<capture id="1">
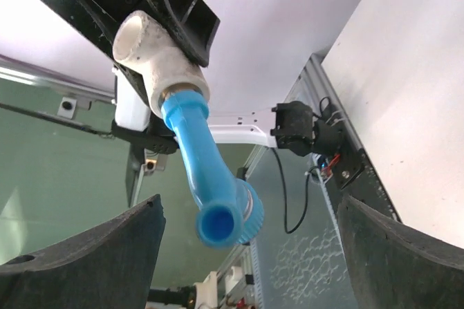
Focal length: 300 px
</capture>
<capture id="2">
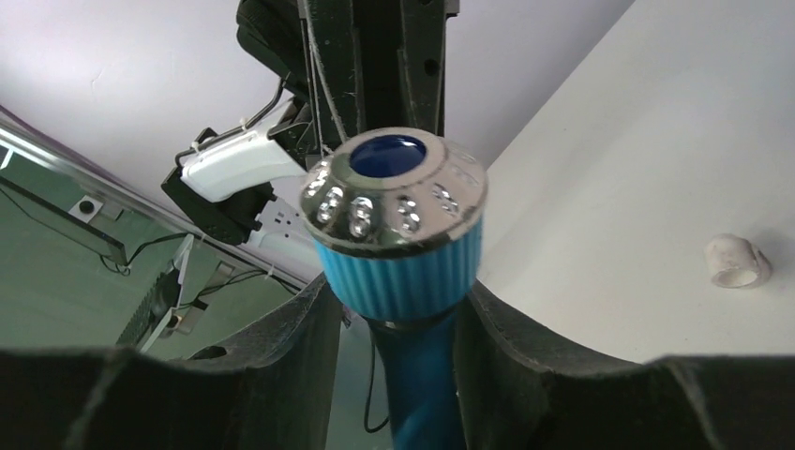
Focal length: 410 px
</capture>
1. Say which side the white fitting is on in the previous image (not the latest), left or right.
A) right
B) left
B) left
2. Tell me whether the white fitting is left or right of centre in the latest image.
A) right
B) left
A) right
